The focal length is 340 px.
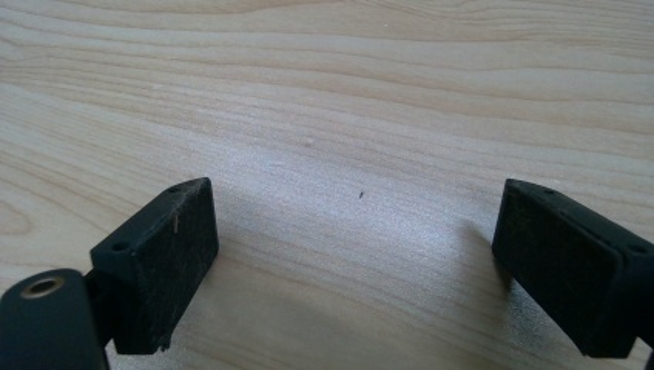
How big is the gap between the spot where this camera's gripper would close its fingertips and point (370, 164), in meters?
0.015

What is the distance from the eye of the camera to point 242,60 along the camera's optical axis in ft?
0.439

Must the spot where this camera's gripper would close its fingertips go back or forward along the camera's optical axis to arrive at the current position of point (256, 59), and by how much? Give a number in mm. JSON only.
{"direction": "forward", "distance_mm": 22}

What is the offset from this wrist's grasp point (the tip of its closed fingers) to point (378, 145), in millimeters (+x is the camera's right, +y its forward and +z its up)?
(9, 4, 20)

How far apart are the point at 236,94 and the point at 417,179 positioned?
0.073 metres

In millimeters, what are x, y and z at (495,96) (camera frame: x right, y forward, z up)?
(64, 126, 33)

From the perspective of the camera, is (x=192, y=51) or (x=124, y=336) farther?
(x=192, y=51)

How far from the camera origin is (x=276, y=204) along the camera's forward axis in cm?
10.6

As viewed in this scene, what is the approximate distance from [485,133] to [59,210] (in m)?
0.143

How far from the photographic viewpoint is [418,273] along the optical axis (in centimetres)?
9.6

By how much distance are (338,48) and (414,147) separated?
5.4 cm

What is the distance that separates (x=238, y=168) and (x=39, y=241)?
0.206 feet

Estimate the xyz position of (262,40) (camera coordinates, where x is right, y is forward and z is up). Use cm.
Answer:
(-2.6, 13.9, 6.0)

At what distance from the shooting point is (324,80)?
129mm

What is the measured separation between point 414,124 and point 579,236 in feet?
0.221

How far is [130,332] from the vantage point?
62mm

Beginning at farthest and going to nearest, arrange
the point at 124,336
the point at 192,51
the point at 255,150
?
the point at 192,51, the point at 255,150, the point at 124,336

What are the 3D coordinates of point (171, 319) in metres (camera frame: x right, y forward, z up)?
(-0.032, 0.069, -0.028)

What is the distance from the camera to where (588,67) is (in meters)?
0.133

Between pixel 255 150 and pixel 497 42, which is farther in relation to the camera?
pixel 497 42

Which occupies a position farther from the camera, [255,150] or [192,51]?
[192,51]

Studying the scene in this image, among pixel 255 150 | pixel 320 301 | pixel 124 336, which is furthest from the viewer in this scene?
pixel 255 150

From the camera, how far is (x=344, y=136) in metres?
0.118

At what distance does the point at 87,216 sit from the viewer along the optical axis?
104mm

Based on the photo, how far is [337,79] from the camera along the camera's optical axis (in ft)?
0.424

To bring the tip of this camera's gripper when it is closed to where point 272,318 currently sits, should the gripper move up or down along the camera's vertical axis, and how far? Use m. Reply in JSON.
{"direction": "down", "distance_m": 0.030}

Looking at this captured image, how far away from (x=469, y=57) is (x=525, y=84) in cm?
2.3
